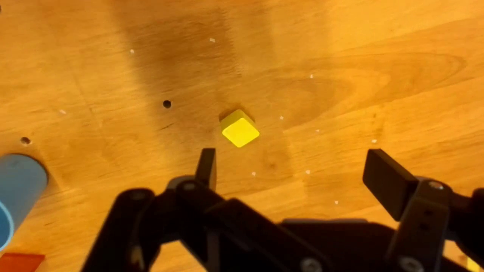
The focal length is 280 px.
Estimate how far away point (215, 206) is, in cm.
9.3
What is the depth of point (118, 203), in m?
0.101
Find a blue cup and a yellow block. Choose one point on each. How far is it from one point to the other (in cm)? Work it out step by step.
Blue cup: pixel (22, 173), depth ≈ 27.3 cm
Yellow block: pixel (239, 130), depth ≈ 30.3 cm
Gap across the image ≈ 21.6 cm
Depth gap = 30.3 - 27.3 = 3.0 cm
Straight-line distance = sqrt(gap across the image^2 + depth gap^2) = sqrt(21.6^2 + 3.0^2) = 21.8 cm
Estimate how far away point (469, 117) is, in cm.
35.1
